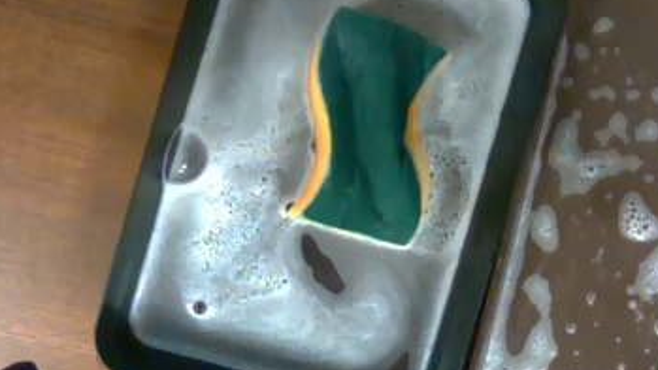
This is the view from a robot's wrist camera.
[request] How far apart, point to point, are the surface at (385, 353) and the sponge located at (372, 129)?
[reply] ~13.0 cm
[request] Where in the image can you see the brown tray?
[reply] (598, 270)
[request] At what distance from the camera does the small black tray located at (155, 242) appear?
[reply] ~34.5 cm
